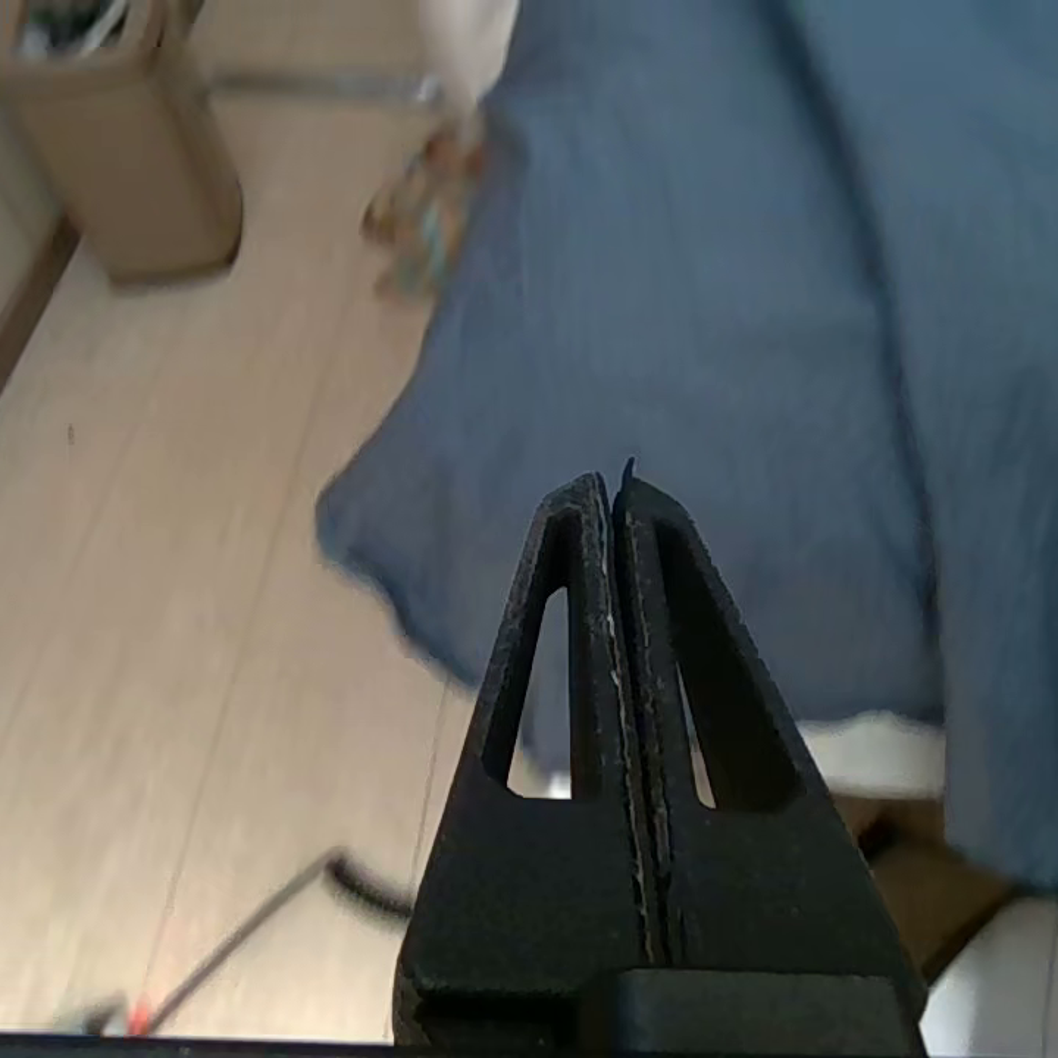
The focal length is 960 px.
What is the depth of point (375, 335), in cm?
121.5
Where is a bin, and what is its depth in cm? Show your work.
Pixel: (108, 108)
Edge pixels: (39, 157), (202, 105)
Apparent size = √((202 - 39)² + (157 - 105)²) = 171 px
Actual size ≈ 18.9 cm
Distance = focal length × actual size / apparent size = 960 × 18.9 / 171 = 106.1 cm
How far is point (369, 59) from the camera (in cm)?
149.9
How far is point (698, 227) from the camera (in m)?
0.33
